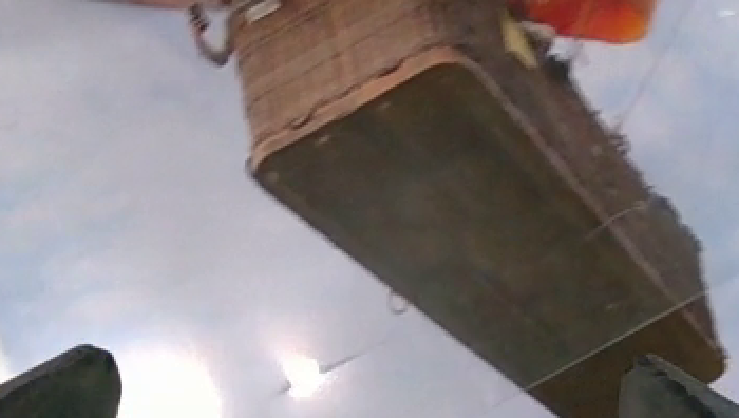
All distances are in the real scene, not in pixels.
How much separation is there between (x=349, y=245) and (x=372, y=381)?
0.158ft

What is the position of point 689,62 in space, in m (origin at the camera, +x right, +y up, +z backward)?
(0.105, 0.048, -0.299)

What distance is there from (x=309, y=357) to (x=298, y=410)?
0.062 ft

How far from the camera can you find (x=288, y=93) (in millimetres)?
281

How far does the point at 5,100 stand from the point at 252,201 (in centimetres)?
7.7

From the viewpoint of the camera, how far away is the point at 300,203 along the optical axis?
288mm

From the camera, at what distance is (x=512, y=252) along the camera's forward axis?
303 mm

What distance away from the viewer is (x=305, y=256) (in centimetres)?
29.2

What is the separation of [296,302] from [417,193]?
53 mm

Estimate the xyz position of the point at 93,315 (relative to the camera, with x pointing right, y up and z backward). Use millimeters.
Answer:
(-86, -33, -286)

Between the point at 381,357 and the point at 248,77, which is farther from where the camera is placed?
the point at 381,357

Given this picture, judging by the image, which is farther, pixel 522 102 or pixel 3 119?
pixel 522 102

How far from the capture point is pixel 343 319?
0.299m

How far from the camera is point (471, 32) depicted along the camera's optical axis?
0.286m

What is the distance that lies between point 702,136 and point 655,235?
0.120 feet

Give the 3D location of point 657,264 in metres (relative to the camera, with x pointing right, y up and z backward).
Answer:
(0.100, -0.020, -0.313)

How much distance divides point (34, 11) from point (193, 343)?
0.360 feet

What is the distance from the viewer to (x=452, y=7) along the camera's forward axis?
283 millimetres

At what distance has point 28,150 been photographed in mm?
272

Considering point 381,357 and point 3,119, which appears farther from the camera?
point 381,357

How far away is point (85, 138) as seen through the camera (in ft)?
0.900
